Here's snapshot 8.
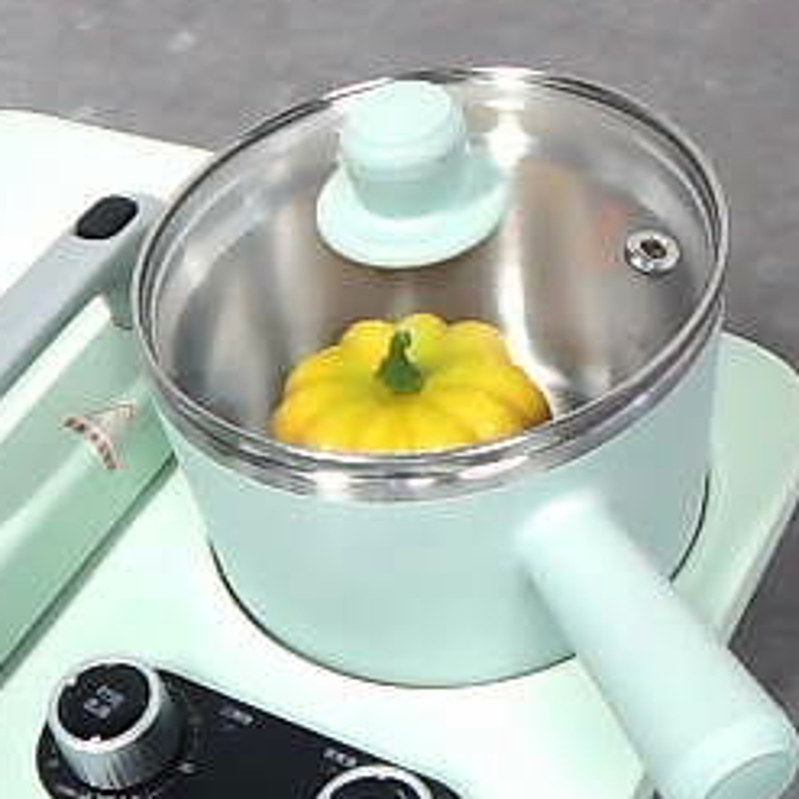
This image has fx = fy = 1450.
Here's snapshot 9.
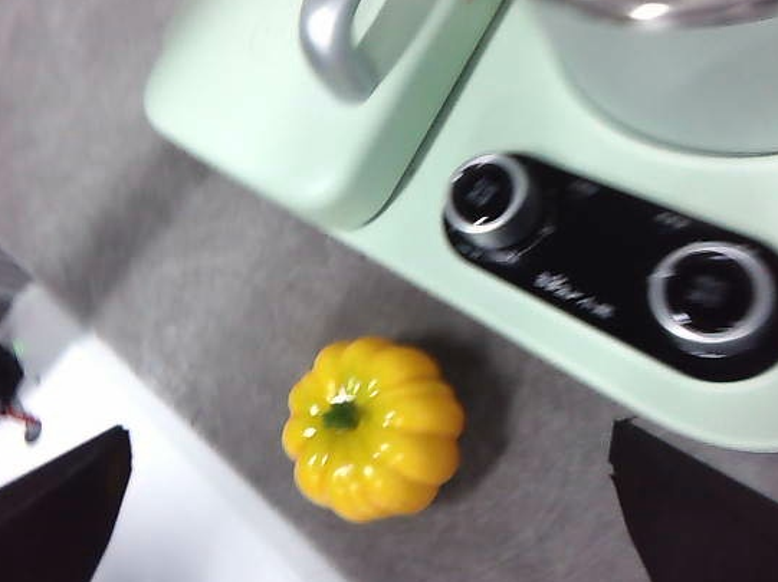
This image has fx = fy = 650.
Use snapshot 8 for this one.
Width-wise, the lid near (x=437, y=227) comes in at 9.8 centimeters.
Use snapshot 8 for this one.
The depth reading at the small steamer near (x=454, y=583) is 36.6 centimeters.
